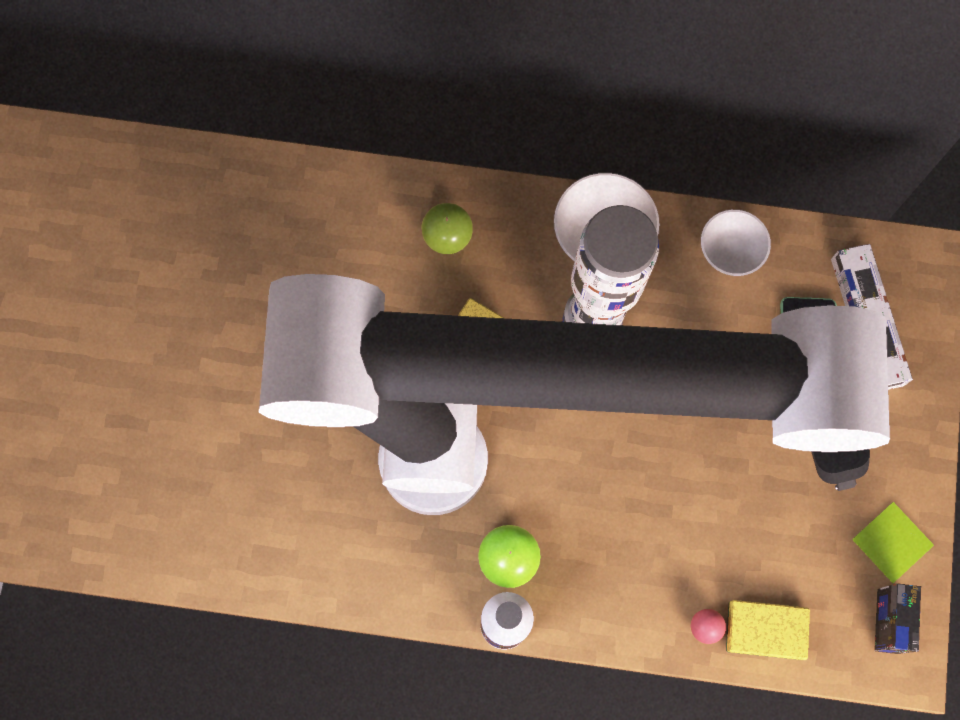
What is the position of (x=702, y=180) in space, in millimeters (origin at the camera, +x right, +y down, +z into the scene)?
(368, -297, 2235)

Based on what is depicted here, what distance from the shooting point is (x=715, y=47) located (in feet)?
5.908

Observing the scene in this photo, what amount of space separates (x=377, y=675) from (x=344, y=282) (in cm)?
152.9

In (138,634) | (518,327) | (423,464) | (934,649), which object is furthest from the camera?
(138,634)

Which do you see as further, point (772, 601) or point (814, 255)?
point (814, 255)

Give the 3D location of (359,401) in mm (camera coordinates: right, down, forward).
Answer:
(-105, 36, 1173)

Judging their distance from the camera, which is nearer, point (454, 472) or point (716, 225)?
point (454, 472)

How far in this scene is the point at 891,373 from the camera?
1.740 m

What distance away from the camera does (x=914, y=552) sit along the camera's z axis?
1717 mm

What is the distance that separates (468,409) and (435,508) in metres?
0.187

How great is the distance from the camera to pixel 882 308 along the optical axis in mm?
1761

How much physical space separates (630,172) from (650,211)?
46.4 centimetres

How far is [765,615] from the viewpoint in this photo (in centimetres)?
167.4

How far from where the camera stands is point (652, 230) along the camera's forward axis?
1420 millimetres

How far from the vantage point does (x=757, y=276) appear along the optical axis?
1810mm

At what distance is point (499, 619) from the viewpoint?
4.953ft

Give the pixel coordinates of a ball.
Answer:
(708,626)

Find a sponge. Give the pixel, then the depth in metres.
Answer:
[768, 630], 1.670 metres

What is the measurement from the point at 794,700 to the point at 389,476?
1.332 m
